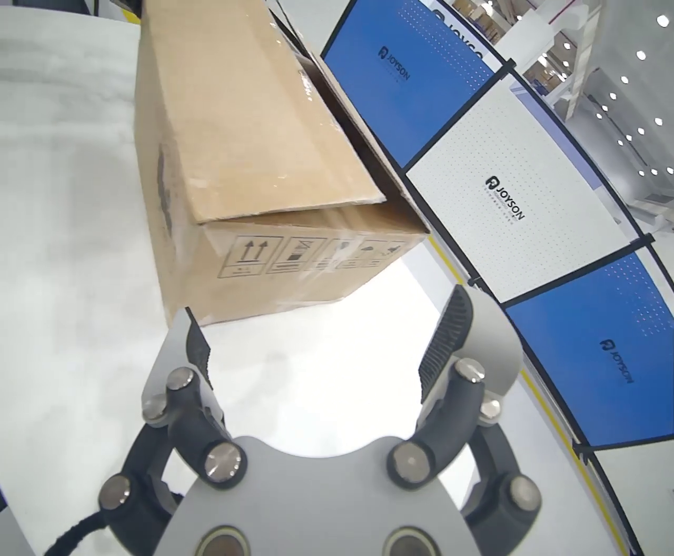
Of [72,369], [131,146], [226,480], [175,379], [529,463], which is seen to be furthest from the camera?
[529,463]

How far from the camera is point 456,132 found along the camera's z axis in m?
2.014

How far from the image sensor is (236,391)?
0.879ft

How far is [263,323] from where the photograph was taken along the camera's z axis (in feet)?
1.038

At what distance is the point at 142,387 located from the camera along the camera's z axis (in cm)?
22.9

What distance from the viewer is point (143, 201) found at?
0.305 metres

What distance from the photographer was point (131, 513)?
0.061 m

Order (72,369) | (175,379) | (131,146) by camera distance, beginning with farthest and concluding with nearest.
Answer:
(131,146)
(72,369)
(175,379)

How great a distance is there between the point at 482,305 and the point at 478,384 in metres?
0.027

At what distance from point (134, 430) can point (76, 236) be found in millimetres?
202

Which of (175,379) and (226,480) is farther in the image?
(175,379)

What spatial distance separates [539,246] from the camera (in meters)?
1.918

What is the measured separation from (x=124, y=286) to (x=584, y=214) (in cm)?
250.9

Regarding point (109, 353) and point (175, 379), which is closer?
point (175, 379)

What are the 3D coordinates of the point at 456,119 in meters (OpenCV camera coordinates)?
(1.047, -1.347, 1.976)

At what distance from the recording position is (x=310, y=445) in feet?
0.924

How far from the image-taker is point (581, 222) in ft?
5.551

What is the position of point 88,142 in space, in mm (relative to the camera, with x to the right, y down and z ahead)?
(-301, -180, 296)

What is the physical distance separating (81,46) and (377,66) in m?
2.557

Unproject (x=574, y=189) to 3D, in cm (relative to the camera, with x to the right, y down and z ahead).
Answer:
(173.3, -67.7, 165.7)

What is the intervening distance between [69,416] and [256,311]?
0.573 feet

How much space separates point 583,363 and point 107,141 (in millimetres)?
2928
